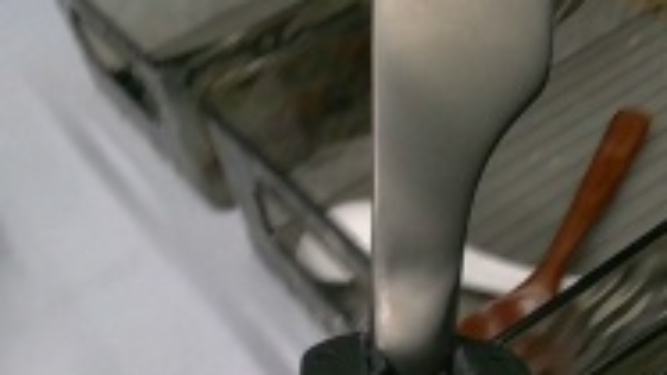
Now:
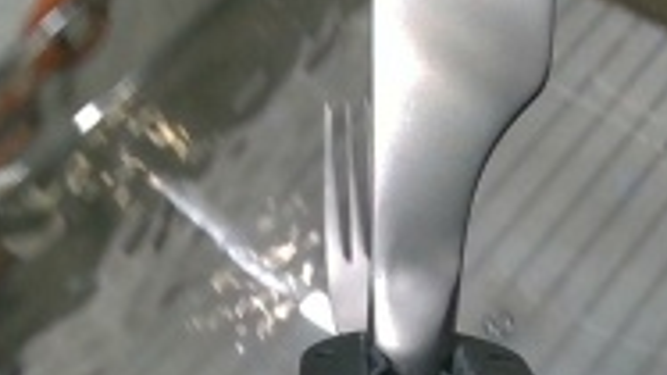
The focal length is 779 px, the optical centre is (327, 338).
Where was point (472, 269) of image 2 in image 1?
out of view
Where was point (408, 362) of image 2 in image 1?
moved
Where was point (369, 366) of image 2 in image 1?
on the gripper
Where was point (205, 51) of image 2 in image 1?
out of view
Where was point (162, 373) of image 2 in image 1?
out of view
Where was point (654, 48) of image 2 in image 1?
out of view
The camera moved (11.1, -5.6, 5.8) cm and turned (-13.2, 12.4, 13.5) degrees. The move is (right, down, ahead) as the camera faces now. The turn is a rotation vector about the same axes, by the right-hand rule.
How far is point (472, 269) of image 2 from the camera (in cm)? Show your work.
Match in image 1: out of view, so can't triangulate
Depth ≈ 21.2 cm
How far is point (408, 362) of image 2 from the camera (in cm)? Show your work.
Match in image 1: it moved, so can't triangulate
Depth ≈ 10.0 cm
